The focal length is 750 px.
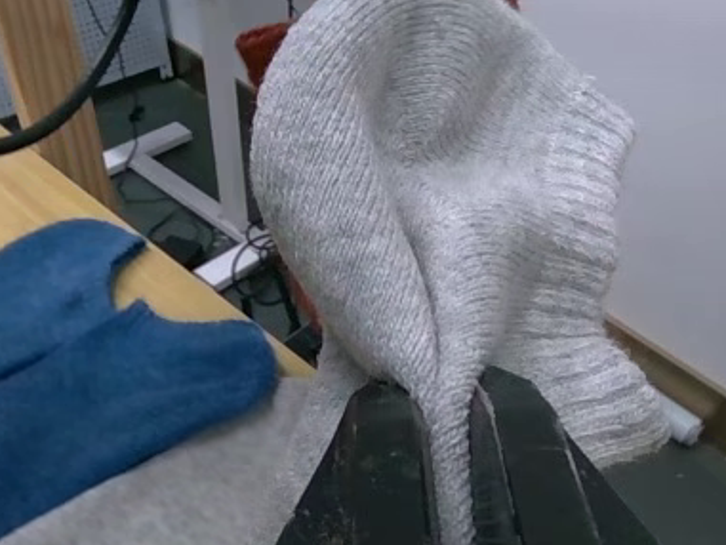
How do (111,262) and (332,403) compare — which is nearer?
(332,403)

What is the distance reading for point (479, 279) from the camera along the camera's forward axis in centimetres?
10.2

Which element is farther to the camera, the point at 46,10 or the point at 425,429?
the point at 46,10

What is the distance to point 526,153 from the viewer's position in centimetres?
12.4

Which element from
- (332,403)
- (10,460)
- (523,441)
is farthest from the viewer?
(10,460)

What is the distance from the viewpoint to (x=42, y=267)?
421 mm

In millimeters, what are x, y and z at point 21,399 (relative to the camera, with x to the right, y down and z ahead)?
(-167, 62, 359)

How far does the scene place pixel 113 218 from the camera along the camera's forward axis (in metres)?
0.463

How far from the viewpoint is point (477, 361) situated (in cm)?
9.3

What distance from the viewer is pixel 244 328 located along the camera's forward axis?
387 millimetres

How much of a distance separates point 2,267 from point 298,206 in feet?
1.252

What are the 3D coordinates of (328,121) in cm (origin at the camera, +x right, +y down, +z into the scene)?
(-0.4, -1.9, 9.6)

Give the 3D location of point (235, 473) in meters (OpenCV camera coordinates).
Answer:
(-0.060, 0.094, 0.345)

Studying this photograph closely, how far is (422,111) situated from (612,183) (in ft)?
0.125

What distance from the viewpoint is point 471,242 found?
0.345 ft

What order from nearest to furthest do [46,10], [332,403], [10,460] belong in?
[332,403] → [10,460] → [46,10]

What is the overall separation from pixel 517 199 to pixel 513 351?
0.024m

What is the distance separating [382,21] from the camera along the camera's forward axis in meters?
0.103

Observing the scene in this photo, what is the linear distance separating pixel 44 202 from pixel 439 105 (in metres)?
0.426

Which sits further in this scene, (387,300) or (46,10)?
(46,10)

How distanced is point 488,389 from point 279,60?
50 mm

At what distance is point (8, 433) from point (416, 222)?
305 mm

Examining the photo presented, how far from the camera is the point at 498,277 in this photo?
104 millimetres
